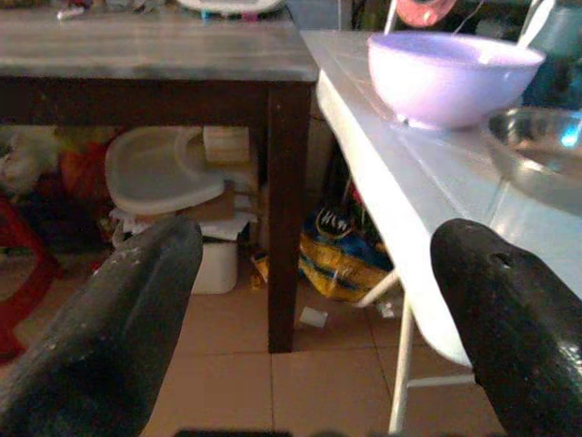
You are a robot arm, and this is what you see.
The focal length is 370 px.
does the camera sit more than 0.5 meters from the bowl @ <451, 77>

nope

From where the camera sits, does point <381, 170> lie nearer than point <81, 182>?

yep

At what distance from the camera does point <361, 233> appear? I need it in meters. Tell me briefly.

Roughly 0.945 meters.

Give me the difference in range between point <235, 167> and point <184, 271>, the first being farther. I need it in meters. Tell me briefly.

About 0.991 meters.

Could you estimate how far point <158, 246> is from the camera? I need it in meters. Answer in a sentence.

Point <158, 246> sits about 0.076 meters away.

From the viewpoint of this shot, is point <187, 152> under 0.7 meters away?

nope

